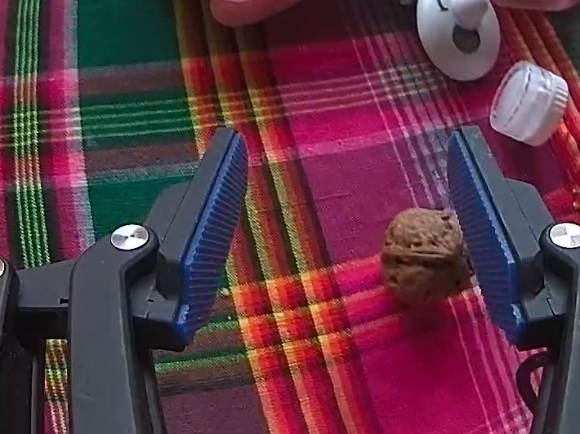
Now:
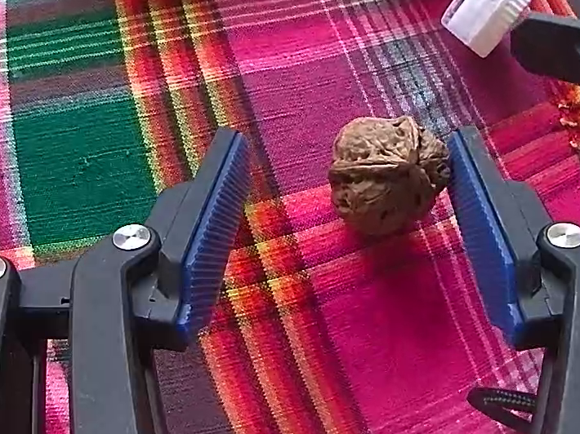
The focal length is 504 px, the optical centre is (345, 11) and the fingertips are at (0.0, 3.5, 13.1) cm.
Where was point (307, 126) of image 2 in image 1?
[356, 206]
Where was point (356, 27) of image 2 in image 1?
[402, 117]
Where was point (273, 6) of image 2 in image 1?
[329, 94]
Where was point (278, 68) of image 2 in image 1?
[333, 153]
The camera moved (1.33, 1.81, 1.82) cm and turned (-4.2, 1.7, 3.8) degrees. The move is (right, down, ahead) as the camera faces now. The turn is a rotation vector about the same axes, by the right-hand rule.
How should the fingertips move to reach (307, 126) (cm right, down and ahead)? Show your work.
In image 1: (356, 206)
Lens distortion: too large to triangulate
Depth ≈ 13.5 cm
Right of the camera = (x - centre x) × depth / focal length = (307 - 345) × 13.5 / 504 = -1.0 cm
Down from the camera = (y - centre y) × depth / focal length = (126 - 11) × 13.5 / 504 = 3.1 cm
Offset = (right, down, depth) - fingertips = (-1.0, 3.1, 13.5) - (0.0, 3.5, 13.1) = (-1.0, -0.4, 0.4) cm
Would closing now pinch that exact spot? maybe
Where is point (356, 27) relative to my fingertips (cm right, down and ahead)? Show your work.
In image 1: (402, 117)
Lens distortion: small
Without the rotation = (402, 117) rotated by (4.2, -1.7, -3.8) degrees = (392, 75)
Disparity in y = 75 - 27 = 48 px
Pixels from centre = 75 - 11 = 64 px
Depth = (focal length × move down - pixels from centre × move ahead) / disparity = (504 × 1.81 - 64 × 1.82) / 48 = (912.24 - 116.48) / 48 = 795.76 / 48 = 16.6 cm
Right of the camera = (x - centre x) × depth / focal length = (356 - 345) × 16.6 / 504 = 0.4 cm
Down from the camera = (y - centre y) × depth / focal length = (27 - 11) × 16.6 / 504 = 0.5 cm
Offset = (right, down, depth) - fingertips = (0.4, 0.5, 16.6) - (0.0, 3.5, 13.1) = (0.4, -3.0, 3.5) cm
Would closing now pinch that exact spot? no
